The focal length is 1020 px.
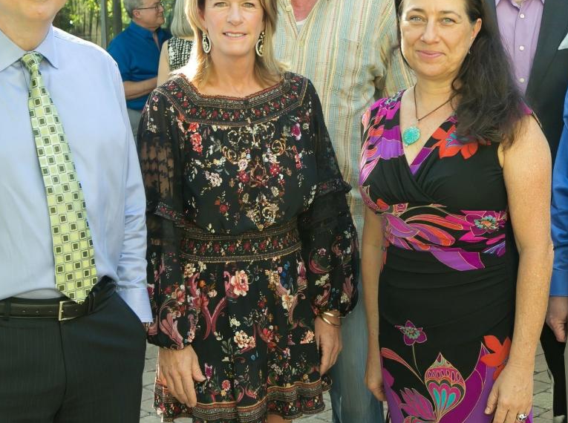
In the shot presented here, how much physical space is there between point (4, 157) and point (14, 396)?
0.59m

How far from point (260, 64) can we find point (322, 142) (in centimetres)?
30

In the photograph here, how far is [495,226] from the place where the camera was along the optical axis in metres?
2.78

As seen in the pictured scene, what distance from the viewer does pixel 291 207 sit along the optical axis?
9.61 feet

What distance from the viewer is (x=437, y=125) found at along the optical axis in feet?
9.27

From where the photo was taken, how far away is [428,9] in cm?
277

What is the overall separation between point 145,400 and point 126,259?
2590 millimetres

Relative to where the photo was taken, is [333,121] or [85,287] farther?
[333,121]

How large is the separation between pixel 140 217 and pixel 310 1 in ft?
3.72

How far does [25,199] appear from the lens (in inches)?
99.8

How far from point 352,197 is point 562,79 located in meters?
0.82

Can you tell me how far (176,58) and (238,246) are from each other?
3340 millimetres

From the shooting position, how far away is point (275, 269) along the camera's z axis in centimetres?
296

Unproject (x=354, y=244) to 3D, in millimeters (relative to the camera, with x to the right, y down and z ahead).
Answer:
(219, 102, 3151)

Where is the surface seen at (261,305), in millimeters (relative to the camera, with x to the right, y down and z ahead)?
(-64, 271, 2951)

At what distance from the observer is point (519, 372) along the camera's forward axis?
2.79 m

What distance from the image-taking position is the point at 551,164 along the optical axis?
9.10 ft

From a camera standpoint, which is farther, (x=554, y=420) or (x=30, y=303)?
(x=554, y=420)

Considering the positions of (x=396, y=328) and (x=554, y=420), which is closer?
(x=396, y=328)

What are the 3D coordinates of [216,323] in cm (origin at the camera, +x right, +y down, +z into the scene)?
(-19, 32, 293)

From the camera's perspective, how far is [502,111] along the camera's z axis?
8.93ft
